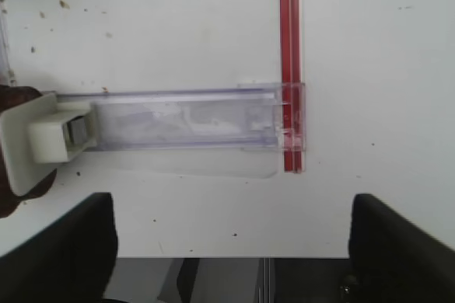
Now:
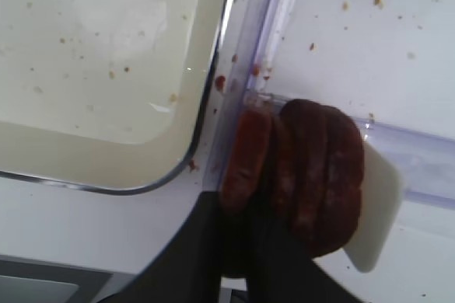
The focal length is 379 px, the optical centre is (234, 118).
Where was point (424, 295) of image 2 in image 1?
[235, 236]
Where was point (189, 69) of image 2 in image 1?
out of view
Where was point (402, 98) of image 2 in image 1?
[120, 69]
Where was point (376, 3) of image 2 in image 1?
[63, 6]
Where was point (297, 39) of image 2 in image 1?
[21, 47]
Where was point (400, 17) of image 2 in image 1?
[85, 10]
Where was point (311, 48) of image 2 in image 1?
[33, 51]
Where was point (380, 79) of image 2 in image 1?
[96, 59]
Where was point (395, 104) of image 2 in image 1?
[117, 75]
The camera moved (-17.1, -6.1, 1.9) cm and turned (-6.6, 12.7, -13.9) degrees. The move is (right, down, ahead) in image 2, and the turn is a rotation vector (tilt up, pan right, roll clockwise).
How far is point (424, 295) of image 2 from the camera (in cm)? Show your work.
Same point in image 1: (235, 236)
Lens distortion: small
Corrected for the turn = (235, 236) rotated by (6.6, -12.7, 13.9) degrees = (128, 179)
Disparity in x = 128 - 424 = -296 px
Pixels from centre = 128 - 234 = -106 px
Depth = (focal length × move right - pixels from centre × move ahead) / disparity = (379 × (-17.1) - (-106) × 1.9) / (-296) = (-6480.9 - (-201.4)) / (-296) = -6279.5 / (-296) = 21.2 cm
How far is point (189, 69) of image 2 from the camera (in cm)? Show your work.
Same point in image 1: out of view, so can't triangulate
Depth ≈ 15.4 cm
